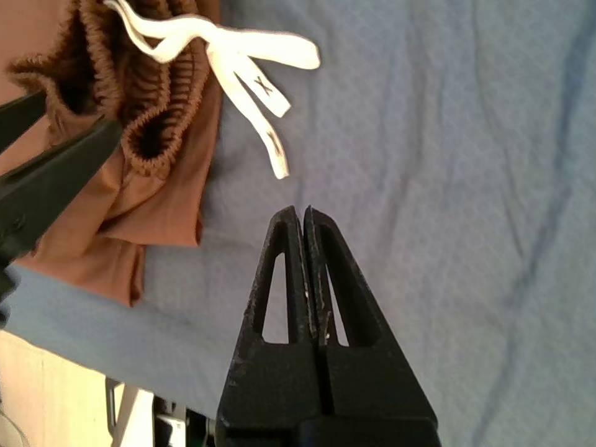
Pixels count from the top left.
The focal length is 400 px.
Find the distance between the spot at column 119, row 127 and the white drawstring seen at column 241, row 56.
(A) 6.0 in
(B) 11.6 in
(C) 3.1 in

C

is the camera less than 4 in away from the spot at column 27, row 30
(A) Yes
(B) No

B

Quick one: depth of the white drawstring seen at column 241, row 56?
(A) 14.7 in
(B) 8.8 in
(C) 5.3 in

B

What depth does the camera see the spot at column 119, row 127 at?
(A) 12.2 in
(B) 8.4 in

B

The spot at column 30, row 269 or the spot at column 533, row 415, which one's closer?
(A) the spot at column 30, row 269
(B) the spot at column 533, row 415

B

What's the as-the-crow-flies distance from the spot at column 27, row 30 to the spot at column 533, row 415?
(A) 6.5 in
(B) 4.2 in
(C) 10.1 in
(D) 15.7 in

D

